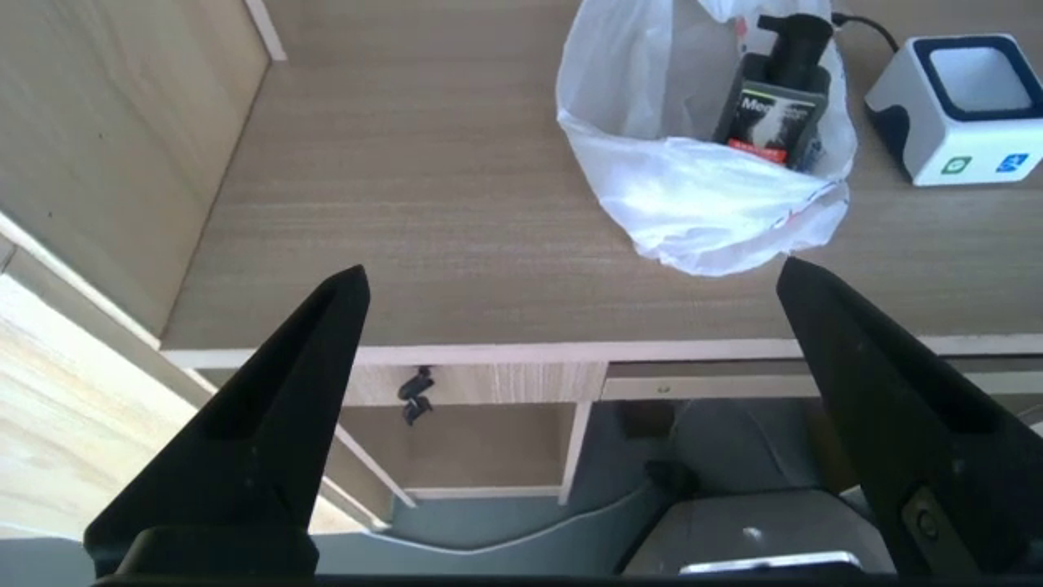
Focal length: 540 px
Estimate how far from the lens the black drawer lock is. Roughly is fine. 16 in
